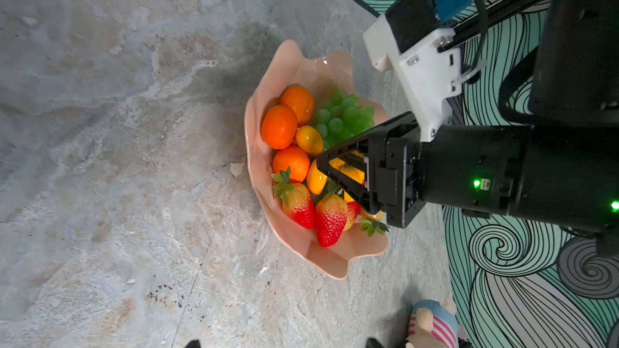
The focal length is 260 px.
Operator: For the tangerine at (297, 99) to reach the location of the small orange fruit at (280, 120), what distances along the camera's left/right, up/down and forward/back are needed? Report lengths in cm.
Robot: Left 2.0 cm / down 2.9 cm / back 2.4 cm.
Operator: Can you tell me if the small orange fruit at (280, 120) is too wide for a gripper that opens to 2 cm?
Robot: Yes.
Operator: Could you work out how the pink scalloped fruit bowl at (320, 74) must move to reach the tangerine at (297, 99), in terms of the camera's left/right, up/down and forward/back? Report lengths in cm.
Robot: Left 3.0 cm / down 4.2 cm / back 3.2 cm.
